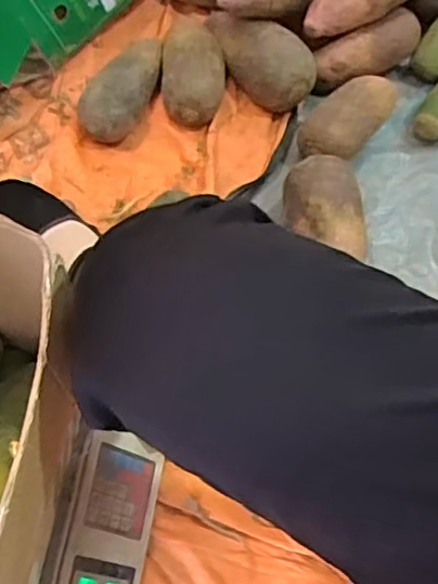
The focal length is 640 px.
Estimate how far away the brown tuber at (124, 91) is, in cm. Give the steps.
Opposite edges: (158, 39), (89, 137)
Physical size ≈ 14.4 cm
Apparent size = sqrt((158 - 89)^2 + (137 - 39)^2) = 120 px
Depth = focal length * physical size / apparent size = 640 * 14.4 / 120 = 76.8 cm
